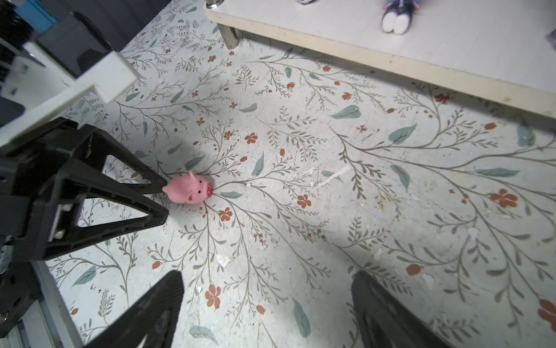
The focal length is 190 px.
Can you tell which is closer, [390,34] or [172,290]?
[172,290]

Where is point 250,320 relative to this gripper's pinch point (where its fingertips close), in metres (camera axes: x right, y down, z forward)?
(-0.014, 0.074, 0.077)

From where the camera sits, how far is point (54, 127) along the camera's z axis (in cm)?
16.0

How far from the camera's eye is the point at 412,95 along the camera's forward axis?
0.722 feet

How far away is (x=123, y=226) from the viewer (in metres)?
0.161

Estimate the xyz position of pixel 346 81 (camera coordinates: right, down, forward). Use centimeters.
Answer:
(10.2, -10.6, 25.2)

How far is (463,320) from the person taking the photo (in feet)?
0.451

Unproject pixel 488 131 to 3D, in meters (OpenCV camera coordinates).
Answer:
(0.208, -0.033, 0.184)

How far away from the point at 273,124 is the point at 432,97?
7.04 inches

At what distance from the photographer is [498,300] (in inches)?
5.40

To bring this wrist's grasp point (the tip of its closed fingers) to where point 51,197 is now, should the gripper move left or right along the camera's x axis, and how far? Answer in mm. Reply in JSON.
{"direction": "left", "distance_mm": 135}

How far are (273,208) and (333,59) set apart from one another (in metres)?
0.213

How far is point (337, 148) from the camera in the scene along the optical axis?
0.217 m

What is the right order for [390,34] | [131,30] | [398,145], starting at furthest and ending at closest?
[131,30] > [398,145] > [390,34]

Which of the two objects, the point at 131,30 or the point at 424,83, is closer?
the point at 424,83

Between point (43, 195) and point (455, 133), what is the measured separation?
33.9cm

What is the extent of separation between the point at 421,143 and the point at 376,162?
0.046 m

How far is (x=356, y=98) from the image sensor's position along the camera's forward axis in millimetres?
238

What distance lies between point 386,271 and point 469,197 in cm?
9.4

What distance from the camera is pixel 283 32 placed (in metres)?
0.230

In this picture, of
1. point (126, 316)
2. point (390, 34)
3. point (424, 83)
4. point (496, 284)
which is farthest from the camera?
point (424, 83)

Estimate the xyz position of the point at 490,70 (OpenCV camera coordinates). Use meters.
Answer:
(0.160, -0.066, 0.140)

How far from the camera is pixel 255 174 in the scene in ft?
0.758

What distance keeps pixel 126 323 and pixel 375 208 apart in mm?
189

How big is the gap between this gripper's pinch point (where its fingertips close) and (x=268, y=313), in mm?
101

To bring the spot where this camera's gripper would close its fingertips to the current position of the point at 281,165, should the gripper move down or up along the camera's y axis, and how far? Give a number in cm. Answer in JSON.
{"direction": "up", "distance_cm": 5.5}

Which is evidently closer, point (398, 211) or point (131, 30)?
point (398, 211)
